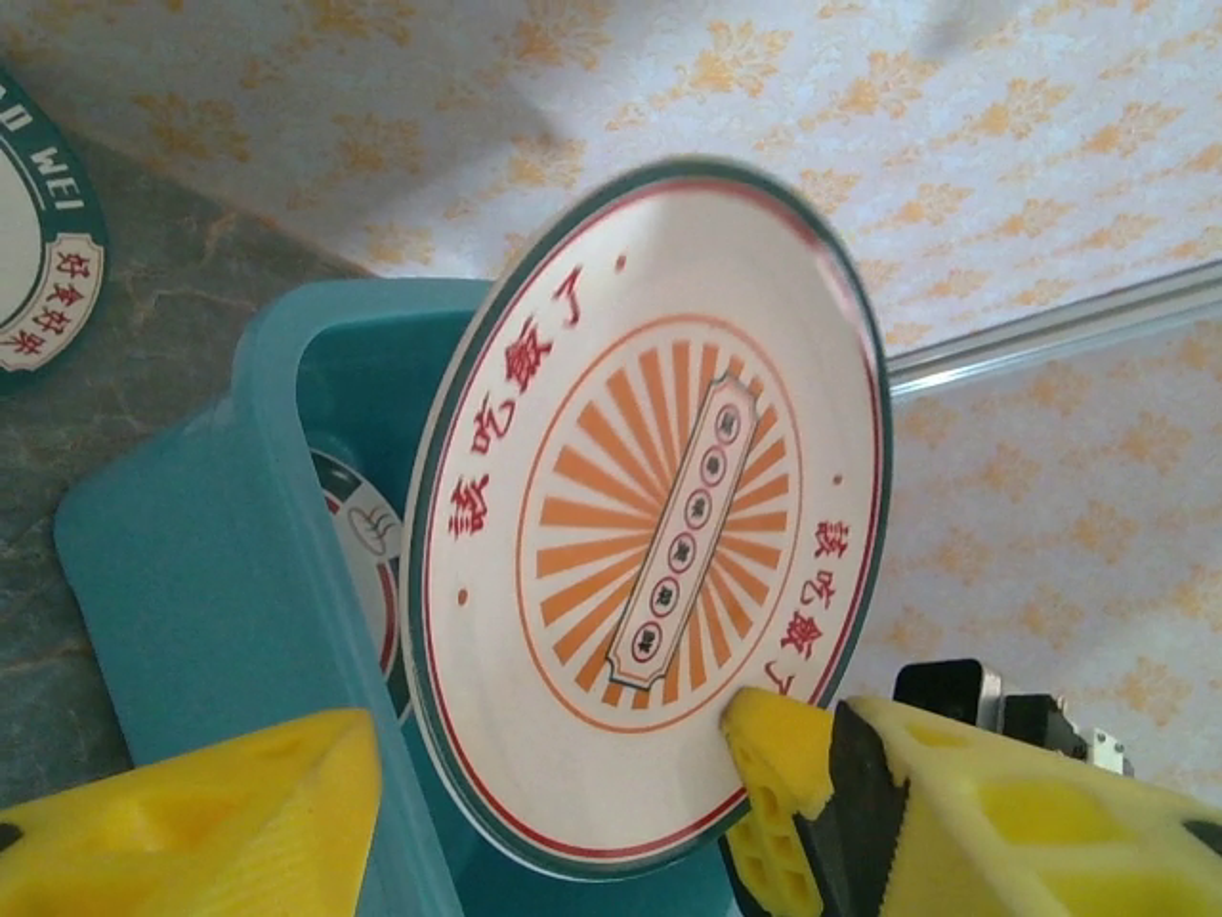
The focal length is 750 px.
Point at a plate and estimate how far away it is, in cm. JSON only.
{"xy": [642, 530], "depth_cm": 19.7}
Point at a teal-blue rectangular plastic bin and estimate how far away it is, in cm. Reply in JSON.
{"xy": [201, 558], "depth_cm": 24.7}
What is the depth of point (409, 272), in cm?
54.0
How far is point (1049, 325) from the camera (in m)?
0.722
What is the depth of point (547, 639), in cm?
17.7
